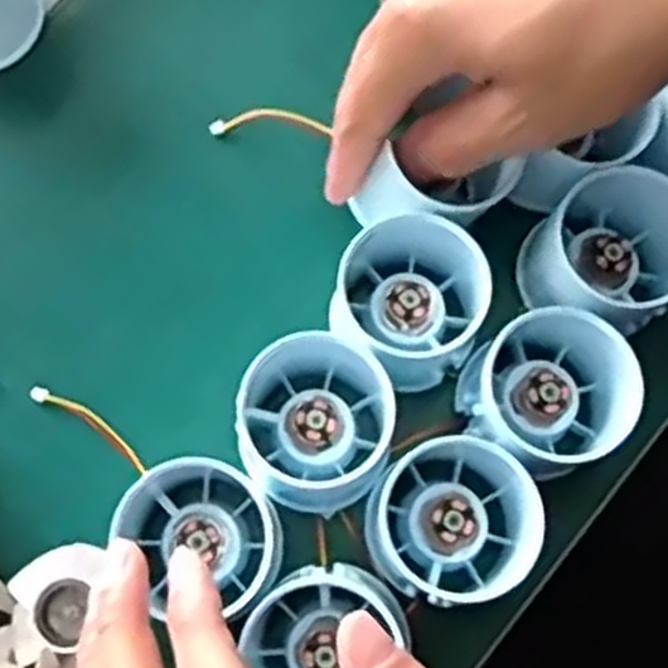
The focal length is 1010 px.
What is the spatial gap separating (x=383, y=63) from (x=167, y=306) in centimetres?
13.8

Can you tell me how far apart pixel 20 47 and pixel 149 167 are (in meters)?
0.075

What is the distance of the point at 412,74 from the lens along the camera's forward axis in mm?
306

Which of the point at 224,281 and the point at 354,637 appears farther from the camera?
the point at 224,281

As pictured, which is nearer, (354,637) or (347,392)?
(354,637)

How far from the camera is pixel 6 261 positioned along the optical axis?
392 millimetres

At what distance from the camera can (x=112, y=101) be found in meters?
0.413

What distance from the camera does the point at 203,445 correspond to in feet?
1.235

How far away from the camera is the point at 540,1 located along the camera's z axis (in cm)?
26.8

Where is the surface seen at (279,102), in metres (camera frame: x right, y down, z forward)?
(-0.022, -0.094, 0.403)

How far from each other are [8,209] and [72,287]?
0.043 m

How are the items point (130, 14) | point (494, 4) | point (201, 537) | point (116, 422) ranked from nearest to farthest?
point (494, 4)
point (201, 537)
point (116, 422)
point (130, 14)

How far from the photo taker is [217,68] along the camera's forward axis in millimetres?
417

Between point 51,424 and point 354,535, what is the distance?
0.119 meters

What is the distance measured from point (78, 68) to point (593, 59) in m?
0.228

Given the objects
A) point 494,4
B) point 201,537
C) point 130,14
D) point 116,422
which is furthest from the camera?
point 130,14

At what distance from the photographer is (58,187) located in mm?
403

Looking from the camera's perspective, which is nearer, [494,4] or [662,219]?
[494,4]

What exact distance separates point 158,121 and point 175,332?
0.301 feet

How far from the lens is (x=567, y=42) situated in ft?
0.892

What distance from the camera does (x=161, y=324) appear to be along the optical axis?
390 mm

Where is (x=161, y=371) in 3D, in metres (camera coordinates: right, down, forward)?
(-0.066, 0.014, 0.385)

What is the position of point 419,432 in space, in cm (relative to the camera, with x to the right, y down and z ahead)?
(3.1, 3.6, 37.8)
